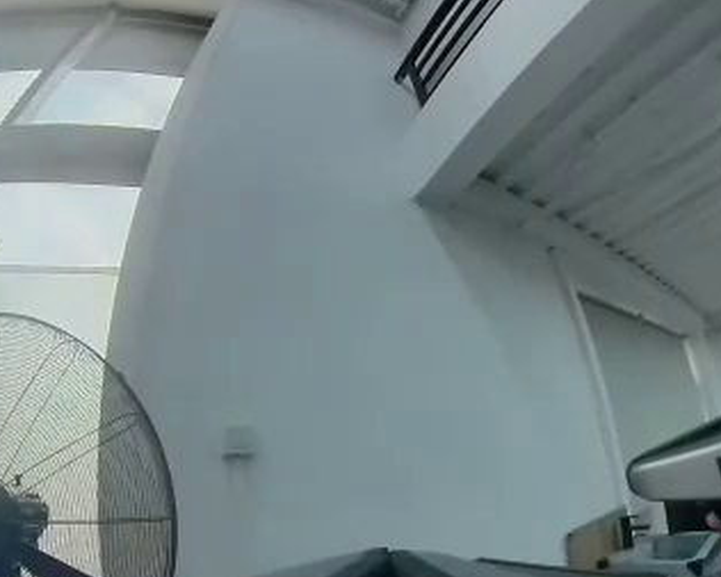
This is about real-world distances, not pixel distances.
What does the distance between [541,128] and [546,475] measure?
5.959 feet

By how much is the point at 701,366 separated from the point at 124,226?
6.471 metres

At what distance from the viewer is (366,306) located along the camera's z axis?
1.354m

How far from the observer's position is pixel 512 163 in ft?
6.472

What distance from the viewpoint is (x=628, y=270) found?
109.17 inches

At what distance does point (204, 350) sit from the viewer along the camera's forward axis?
1011 millimetres

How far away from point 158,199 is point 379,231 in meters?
0.924

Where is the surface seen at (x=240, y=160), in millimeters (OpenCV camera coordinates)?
(-516, -569, 1492)

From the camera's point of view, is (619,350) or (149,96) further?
(619,350)

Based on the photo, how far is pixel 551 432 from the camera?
4.767 feet

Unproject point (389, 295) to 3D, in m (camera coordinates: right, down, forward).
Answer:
(0.117, 0.026, 1.436)

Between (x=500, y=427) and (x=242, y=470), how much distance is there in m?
1.069

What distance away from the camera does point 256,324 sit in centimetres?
112.5

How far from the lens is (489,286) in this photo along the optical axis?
5.848ft

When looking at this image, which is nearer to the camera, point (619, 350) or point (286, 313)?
point (286, 313)

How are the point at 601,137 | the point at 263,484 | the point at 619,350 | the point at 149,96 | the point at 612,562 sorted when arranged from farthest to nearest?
1. the point at 619,350
2. the point at 149,96
3. the point at 601,137
4. the point at 612,562
5. the point at 263,484

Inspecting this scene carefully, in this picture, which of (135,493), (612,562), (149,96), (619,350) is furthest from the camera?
(619,350)

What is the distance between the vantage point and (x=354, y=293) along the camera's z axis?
1.366 meters

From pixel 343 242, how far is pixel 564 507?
1.617m

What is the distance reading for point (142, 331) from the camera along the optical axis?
96.0 centimetres

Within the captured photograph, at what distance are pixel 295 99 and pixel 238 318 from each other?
55.47 inches

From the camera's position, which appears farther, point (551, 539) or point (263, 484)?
point (551, 539)

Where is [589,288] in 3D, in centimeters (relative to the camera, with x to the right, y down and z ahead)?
(190.2, -7.8, 257.1)
